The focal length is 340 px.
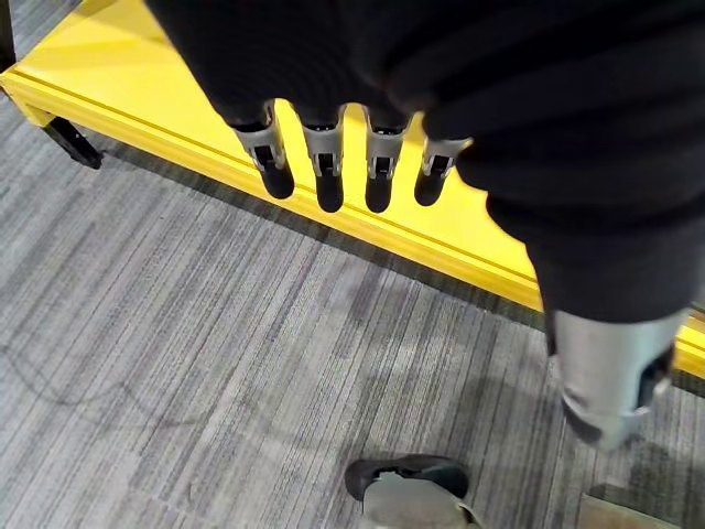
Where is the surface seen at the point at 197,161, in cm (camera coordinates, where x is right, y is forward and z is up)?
(-20.9, 44.5, 15.9)

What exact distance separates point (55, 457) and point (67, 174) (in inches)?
19.48

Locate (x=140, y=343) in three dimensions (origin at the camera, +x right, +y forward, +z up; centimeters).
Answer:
(-36.3, 57.2, -9.6)

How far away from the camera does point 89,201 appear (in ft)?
2.085

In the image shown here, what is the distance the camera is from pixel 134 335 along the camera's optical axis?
1.888 feet

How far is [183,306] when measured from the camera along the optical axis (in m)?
0.591

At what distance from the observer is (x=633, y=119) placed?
4.2 centimetres

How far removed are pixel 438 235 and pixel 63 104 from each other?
516 mm

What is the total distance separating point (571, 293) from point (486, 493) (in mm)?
575

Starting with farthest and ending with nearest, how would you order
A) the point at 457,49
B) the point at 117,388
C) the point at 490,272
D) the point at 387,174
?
the point at 117,388
the point at 490,272
the point at 387,174
the point at 457,49

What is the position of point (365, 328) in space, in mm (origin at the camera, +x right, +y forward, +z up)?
(8, 590, -75)

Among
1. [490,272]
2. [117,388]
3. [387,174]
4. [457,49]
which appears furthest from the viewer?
[117,388]

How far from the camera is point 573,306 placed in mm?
67

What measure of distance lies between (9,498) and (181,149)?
57.3 cm

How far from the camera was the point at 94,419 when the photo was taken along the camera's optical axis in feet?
1.764

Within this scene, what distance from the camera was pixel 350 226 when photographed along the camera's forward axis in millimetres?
444

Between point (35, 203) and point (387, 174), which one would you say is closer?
point (387, 174)

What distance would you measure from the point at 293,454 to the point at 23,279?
549 millimetres

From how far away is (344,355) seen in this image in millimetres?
577

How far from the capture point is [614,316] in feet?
0.206

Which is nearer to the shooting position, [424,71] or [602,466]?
[424,71]

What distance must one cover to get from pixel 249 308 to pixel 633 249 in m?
0.592
